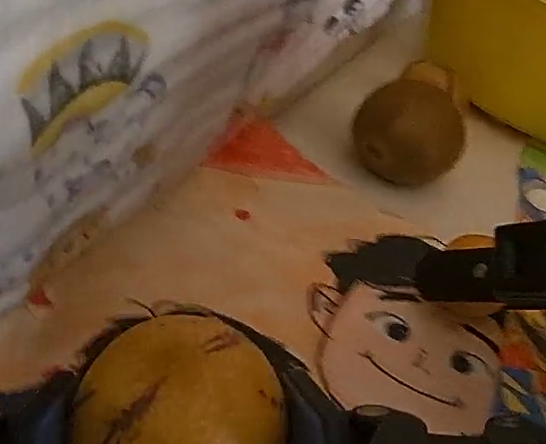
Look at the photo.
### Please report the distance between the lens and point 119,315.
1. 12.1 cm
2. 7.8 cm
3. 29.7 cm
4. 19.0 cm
4

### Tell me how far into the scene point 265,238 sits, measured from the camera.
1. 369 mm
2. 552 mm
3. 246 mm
3

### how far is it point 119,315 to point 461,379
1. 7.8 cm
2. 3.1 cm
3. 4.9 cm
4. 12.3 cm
4

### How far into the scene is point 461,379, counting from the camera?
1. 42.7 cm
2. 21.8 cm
2

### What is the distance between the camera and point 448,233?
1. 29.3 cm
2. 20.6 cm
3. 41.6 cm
1

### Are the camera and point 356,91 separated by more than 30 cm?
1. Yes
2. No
1

